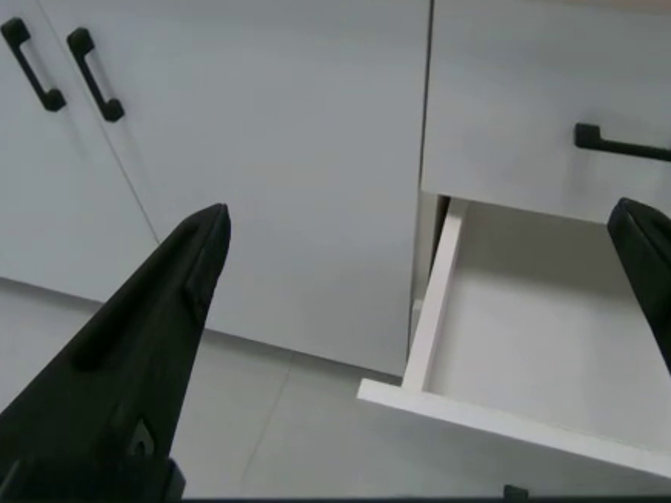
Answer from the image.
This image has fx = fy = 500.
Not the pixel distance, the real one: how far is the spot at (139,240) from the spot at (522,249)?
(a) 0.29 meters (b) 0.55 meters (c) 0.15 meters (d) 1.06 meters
b

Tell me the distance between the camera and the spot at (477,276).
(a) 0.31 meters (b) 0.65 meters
b

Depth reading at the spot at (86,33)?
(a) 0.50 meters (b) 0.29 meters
a

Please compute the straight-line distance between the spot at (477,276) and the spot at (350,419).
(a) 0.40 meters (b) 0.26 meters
a

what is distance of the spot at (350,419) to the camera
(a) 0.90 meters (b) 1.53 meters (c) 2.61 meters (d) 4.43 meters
a

